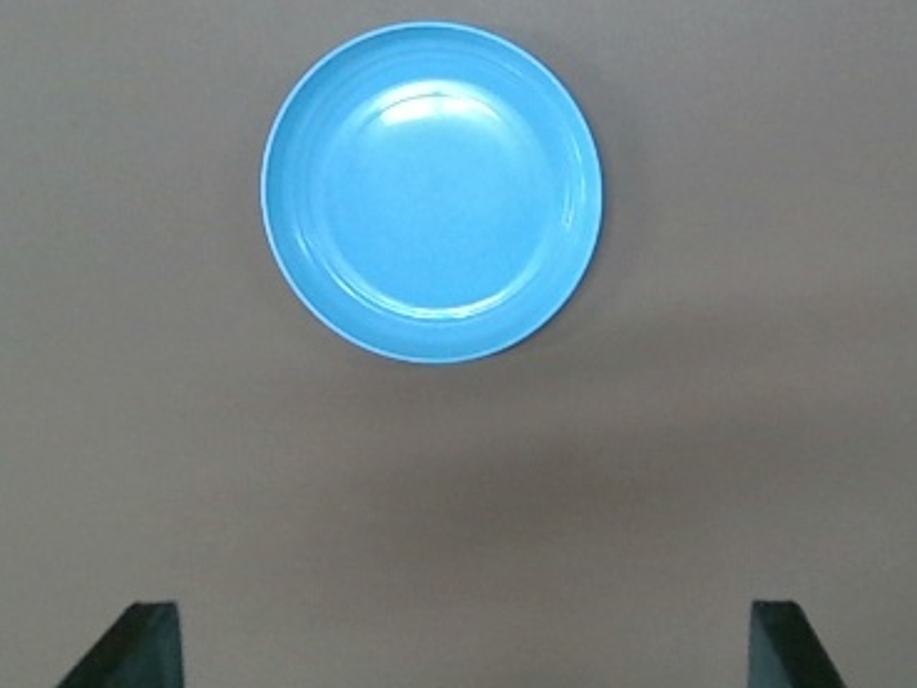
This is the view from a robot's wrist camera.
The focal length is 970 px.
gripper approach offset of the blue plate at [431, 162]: 16 inches
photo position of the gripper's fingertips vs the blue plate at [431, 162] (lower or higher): lower
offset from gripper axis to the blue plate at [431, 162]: left: 2 inches; up: 3 inches
